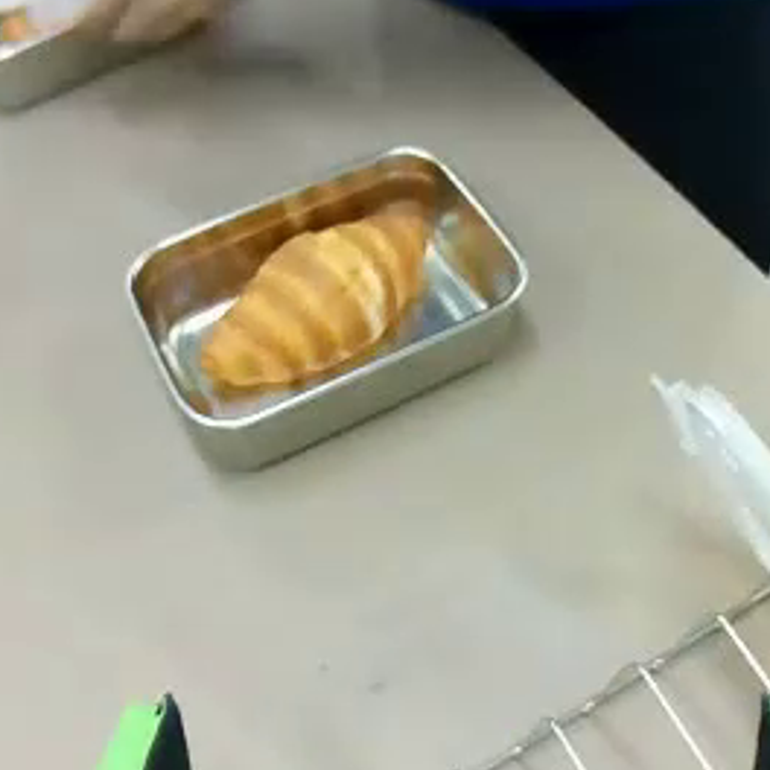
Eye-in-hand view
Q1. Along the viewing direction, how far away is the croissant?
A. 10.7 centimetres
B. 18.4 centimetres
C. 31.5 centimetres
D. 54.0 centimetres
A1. D. 54.0 centimetres

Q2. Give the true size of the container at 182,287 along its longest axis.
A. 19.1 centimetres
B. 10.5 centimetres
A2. A. 19.1 centimetres

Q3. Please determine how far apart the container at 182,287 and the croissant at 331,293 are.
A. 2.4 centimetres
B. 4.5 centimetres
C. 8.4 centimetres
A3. C. 8.4 centimetres

